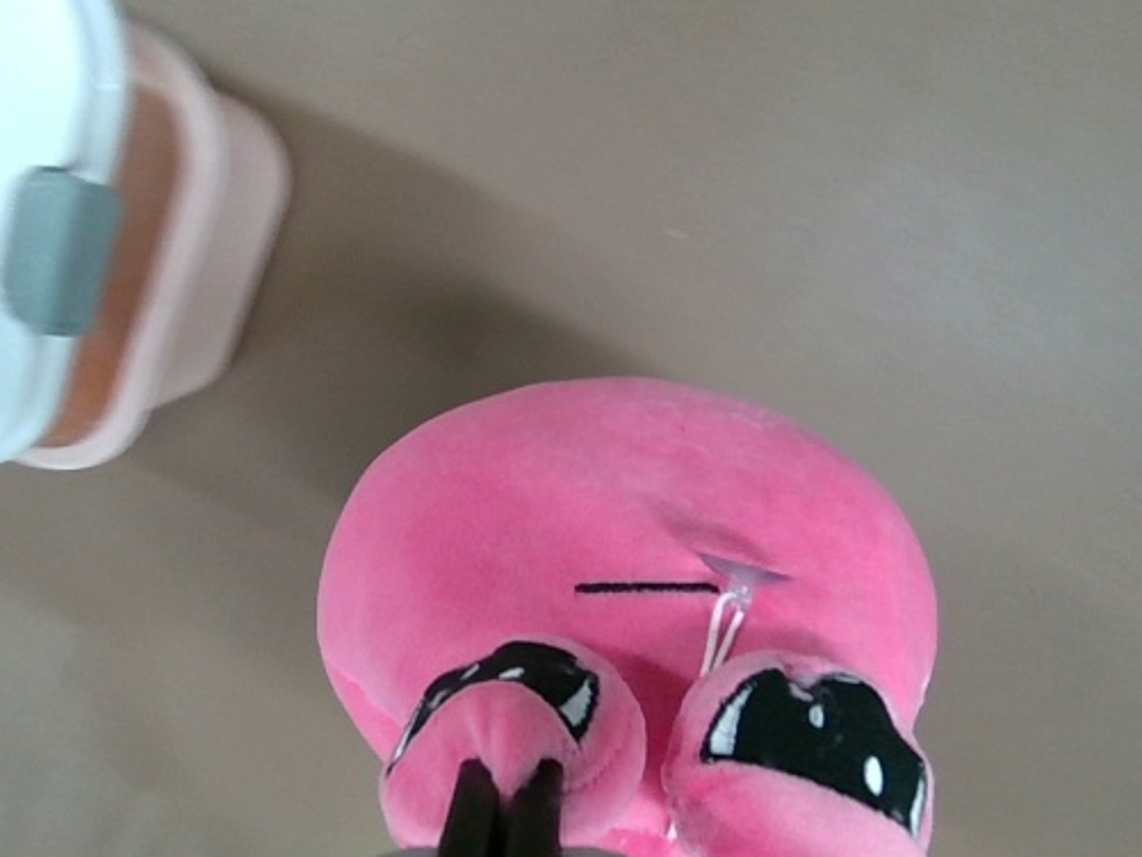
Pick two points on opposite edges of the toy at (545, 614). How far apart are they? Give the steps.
Physical size ≈ 15.0 cm
Edges: (323, 567), (923, 696)
Apparent size = sqrt((923 - 323)^2 + (696 - 567)^2) = 614 px
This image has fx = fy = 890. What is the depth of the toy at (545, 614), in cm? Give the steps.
Distance = focal length * physical size / apparent size = 890 * 15.0 / 614 = 21.7 cm
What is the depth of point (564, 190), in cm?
53.8
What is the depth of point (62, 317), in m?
0.366
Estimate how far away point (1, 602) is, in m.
0.687
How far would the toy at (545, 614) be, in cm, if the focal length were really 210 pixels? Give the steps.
Distance = focal length * physical size / apparent size = 210 * 15.0 / 614 = 5.1 cm
